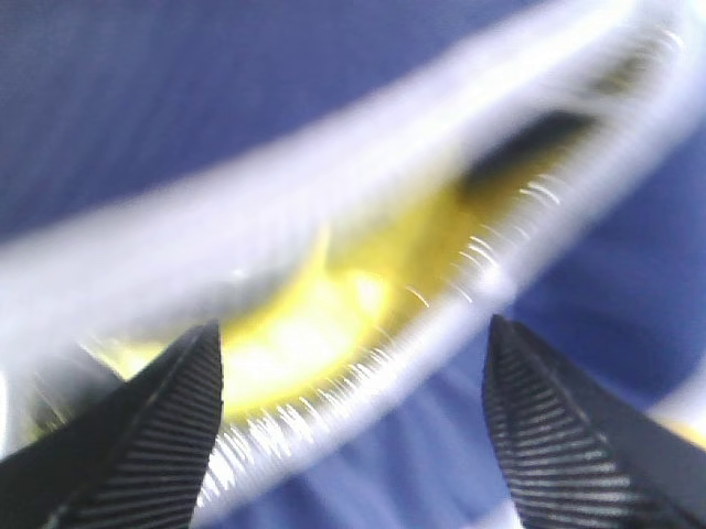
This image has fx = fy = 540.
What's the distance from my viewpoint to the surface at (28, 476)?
6.6 centimeters

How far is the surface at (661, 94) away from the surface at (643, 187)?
3.6 centimeters

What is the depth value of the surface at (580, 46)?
21.7 centimeters

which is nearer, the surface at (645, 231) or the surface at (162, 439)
the surface at (162, 439)

